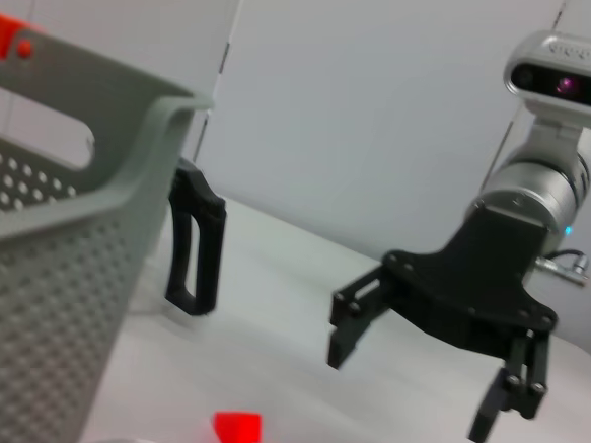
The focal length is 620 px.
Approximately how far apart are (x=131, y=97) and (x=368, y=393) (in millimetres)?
302

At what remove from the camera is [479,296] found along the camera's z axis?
0.33 m

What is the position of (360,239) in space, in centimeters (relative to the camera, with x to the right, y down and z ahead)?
(9.2, 2.6, 87.5)

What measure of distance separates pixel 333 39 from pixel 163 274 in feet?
1.41

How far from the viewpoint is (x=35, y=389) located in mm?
234

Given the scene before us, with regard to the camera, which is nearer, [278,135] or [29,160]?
[29,160]

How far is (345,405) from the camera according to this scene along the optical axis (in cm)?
46.0

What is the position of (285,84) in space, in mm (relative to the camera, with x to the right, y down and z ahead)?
(-14, -189, 855)

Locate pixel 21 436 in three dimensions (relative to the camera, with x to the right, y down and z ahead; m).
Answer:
(-0.105, 0.083, 0.237)

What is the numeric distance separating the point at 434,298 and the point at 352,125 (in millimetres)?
542

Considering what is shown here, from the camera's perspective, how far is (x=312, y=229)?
0.89 metres

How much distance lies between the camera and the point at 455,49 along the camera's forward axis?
2.609 ft

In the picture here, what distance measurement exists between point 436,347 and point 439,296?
31.4 cm

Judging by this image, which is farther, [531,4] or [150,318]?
[531,4]

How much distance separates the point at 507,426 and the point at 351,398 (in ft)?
0.48

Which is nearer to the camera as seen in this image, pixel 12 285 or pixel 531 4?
pixel 12 285

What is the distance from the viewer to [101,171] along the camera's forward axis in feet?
1.07

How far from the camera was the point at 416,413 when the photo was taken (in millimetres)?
488

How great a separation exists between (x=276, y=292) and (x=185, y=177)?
0.679ft

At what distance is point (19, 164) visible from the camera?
13.54 inches

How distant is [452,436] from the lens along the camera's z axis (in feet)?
1.55

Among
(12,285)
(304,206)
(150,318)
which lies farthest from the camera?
(304,206)

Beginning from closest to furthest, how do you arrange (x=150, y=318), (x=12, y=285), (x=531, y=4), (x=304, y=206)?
(x=12, y=285)
(x=150, y=318)
(x=531, y=4)
(x=304, y=206)
